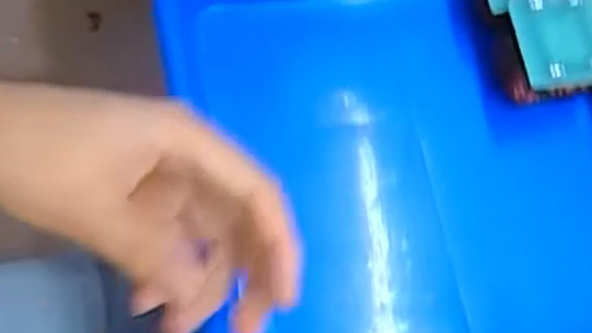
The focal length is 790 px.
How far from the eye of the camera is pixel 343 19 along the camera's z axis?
438 mm

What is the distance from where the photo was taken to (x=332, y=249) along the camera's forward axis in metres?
0.381

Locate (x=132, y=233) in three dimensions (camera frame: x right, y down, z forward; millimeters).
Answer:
(-52, 21, 252)

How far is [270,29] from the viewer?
43.4 cm

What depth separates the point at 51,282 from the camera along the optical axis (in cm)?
57.7

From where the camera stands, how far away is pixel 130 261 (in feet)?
0.829

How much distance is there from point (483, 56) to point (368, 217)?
4.83 inches

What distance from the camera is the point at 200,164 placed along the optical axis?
268 mm

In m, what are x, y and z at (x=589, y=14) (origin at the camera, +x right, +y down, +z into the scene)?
(0.145, -0.075, 0.388)

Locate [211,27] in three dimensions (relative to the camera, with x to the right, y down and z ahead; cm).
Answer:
(-4.5, -7.4, 42.4)

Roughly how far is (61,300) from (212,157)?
0.349m

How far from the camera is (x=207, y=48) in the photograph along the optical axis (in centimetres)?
43.0

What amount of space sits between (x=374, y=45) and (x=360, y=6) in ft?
0.078

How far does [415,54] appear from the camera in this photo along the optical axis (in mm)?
442

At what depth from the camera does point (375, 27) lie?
1.441 feet
